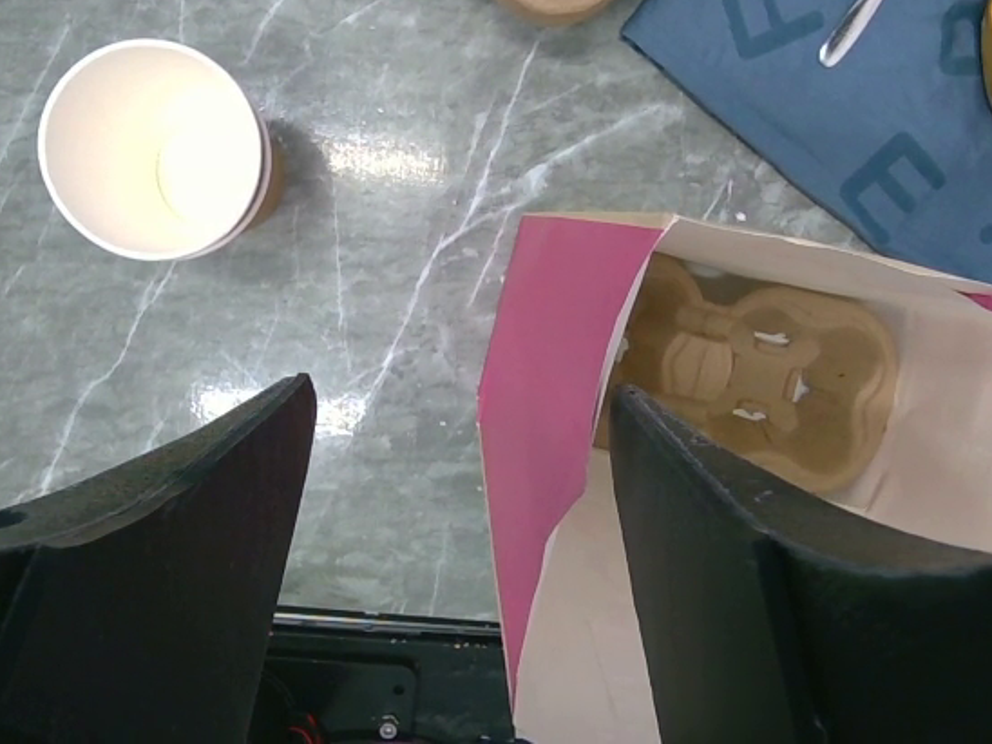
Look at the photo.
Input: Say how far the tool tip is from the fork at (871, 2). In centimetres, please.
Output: ~38.6 cm.
